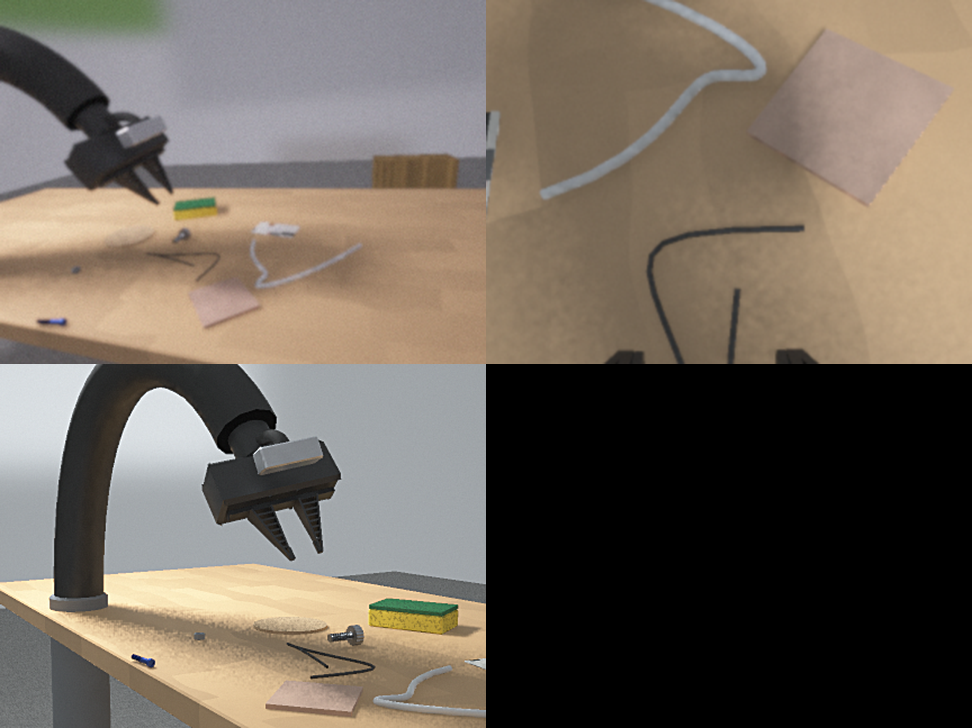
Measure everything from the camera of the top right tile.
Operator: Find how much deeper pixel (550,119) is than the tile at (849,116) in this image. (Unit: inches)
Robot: approximately 1.4 inches
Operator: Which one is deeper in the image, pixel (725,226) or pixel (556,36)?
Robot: pixel (556,36)
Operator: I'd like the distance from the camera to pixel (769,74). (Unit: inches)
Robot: approximately 9.6 inches
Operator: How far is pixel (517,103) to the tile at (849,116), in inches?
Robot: approximately 7.8 inches
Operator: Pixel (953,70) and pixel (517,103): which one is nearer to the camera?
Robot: pixel (953,70)
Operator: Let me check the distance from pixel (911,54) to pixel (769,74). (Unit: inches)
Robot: approximately 2.9 inches
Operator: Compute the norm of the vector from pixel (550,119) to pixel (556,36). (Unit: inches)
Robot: approximately 2.4 inches
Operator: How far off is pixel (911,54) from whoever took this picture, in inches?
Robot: approximately 9.3 inches
